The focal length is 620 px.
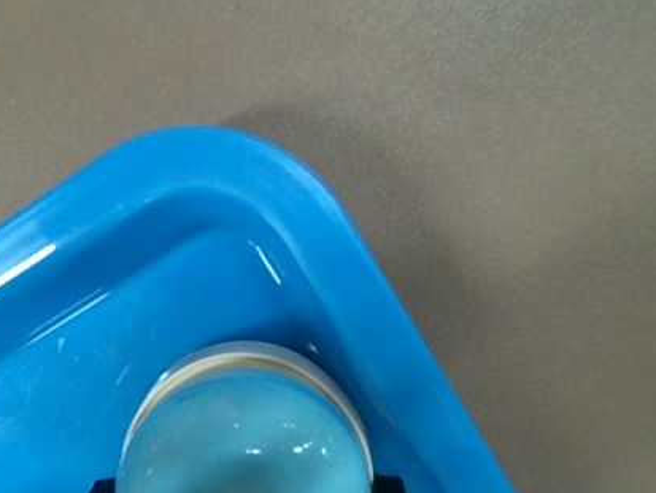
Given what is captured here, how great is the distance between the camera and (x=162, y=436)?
0.125 meters

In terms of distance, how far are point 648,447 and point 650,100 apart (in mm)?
89

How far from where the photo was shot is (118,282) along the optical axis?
0.513 feet

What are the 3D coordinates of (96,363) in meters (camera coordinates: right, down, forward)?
(-0.063, 0.032, 0.161)

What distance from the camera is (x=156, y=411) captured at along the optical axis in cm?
13.1

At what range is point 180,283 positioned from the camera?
0.159 metres

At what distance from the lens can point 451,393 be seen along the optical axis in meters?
0.132

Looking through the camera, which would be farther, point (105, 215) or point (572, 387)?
point (572, 387)

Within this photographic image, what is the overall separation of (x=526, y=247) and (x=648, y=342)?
41mm

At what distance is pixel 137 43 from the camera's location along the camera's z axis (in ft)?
0.507

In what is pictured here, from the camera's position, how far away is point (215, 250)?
0.157 m

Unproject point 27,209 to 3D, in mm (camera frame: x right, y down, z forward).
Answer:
(-64, -8, 127)

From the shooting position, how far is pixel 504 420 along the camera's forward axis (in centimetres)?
16.4

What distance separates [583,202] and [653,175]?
1.8cm

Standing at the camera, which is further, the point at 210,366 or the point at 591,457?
the point at 591,457

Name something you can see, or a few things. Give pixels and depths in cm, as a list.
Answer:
- bell (243, 490): 11.9 cm

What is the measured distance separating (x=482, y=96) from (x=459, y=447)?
0.275ft
